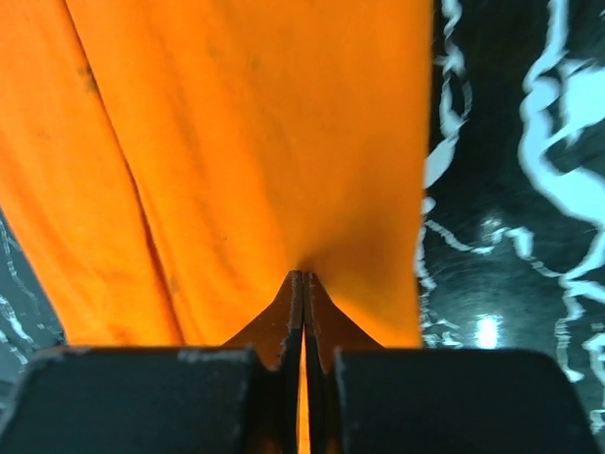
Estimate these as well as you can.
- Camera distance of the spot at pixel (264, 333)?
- About 0.087 meters.
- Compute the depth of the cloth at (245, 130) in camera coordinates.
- Approximately 0.132 meters.
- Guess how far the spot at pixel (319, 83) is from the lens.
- Its depth is about 0.116 meters.
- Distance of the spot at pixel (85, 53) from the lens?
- Maybe 0.141 meters.
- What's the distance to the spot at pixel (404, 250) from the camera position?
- Its depth is about 0.133 meters.
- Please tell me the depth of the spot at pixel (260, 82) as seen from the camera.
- It's 0.122 meters away.
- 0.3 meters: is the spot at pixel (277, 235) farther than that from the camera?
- No.
